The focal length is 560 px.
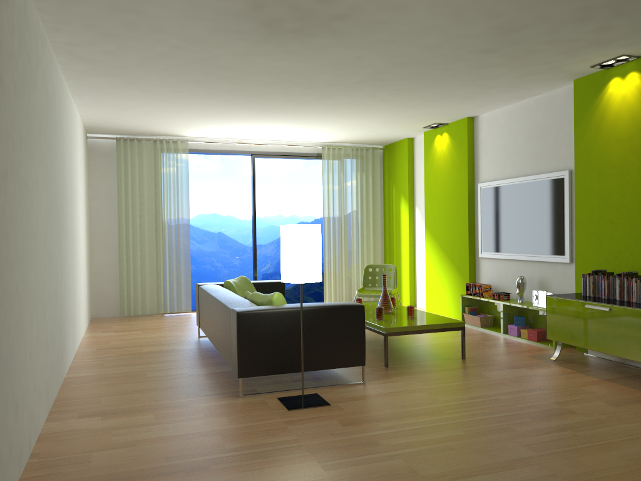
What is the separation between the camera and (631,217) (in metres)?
4.81

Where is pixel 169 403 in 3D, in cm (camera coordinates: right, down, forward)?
(-107, 115, 392)

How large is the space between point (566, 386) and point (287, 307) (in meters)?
2.18

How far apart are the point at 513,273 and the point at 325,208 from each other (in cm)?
346

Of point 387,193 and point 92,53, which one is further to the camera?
point 387,193

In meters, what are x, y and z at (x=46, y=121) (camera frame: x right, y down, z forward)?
(-1.92, -0.84, 3.90)

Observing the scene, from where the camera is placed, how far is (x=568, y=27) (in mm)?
3991

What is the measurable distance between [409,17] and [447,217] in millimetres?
4148

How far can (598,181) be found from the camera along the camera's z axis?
203 inches

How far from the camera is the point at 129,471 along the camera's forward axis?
279 cm

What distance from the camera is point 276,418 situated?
140 inches

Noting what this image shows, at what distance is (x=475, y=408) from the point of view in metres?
3.71

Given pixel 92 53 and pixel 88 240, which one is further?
pixel 88 240

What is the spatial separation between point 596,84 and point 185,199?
560cm

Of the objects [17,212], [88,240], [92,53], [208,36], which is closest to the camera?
[17,212]

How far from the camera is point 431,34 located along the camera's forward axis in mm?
4104

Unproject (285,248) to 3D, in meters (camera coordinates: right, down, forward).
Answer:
(-0.24, 0.06, 3.78)

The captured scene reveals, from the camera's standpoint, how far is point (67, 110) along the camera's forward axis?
535cm

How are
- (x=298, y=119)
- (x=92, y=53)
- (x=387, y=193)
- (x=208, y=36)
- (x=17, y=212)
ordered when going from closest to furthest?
(x=17, y=212) → (x=208, y=36) → (x=92, y=53) → (x=298, y=119) → (x=387, y=193)

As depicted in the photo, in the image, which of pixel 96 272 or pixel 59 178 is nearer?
pixel 59 178

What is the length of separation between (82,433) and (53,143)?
2.20 meters

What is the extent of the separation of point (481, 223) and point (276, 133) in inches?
125

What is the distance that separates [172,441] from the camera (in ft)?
10.5
